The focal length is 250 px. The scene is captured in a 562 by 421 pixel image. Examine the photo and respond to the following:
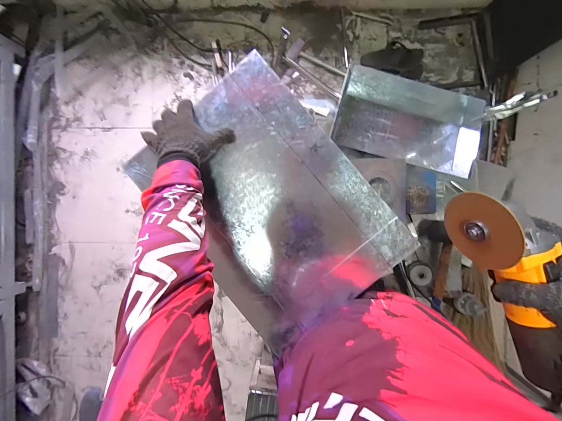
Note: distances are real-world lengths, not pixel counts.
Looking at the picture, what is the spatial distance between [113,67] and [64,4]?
0.940 ft

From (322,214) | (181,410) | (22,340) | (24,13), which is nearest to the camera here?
(181,410)

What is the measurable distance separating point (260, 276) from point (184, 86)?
1177 millimetres

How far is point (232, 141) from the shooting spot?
19.86 inches

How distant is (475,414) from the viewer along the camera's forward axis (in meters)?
0.208

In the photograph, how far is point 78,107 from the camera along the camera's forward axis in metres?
1.267

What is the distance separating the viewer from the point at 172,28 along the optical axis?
1252mm

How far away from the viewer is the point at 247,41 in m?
1.277

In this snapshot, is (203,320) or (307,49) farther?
(307,49)

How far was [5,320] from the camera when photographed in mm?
1219

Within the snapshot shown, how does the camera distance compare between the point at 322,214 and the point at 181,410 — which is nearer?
the point at 181,410

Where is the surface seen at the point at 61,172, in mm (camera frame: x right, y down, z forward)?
(-1119, -196, 1295)

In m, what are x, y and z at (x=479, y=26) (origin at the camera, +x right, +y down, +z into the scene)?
(0.995, -0.924, 1.275)

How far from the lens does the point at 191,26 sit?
1.266 metres

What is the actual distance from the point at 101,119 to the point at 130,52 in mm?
369

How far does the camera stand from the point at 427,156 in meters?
0.751

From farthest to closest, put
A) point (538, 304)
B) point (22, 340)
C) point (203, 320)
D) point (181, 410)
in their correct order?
1. point (22, 340)
2. point (538, 304)
3. point (203, 320)
4. point (181, 410)

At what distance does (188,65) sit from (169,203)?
1216mm

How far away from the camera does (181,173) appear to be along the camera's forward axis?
1.237ft

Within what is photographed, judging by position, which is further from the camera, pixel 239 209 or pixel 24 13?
pixel 24 13

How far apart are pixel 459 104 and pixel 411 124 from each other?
6.31 inches

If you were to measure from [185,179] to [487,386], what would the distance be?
418 millimetres

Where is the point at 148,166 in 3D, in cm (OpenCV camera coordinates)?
(-27.4, -9.1, 52.3)
